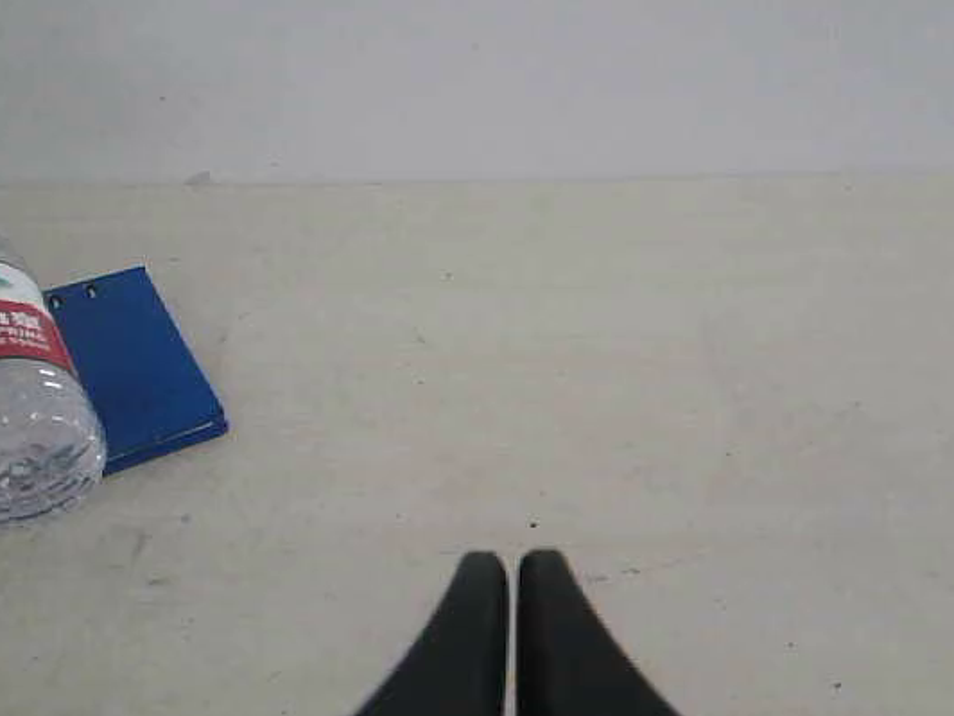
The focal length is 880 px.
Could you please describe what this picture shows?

A clear bottle with a red and white label and a flat blue rectangular object lie at the left of a pale, speckled surface, with the dark tips of a gripper at the bottom.

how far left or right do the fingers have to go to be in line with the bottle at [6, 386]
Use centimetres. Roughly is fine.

19 cm to the left

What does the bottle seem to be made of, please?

The bottle seems to be made of clear plastic.

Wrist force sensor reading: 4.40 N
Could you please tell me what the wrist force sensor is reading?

The wrist force sensor is reading 4.40 N.

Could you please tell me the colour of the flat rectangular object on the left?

Blue

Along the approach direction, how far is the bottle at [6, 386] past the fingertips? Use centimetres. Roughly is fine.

22 cm

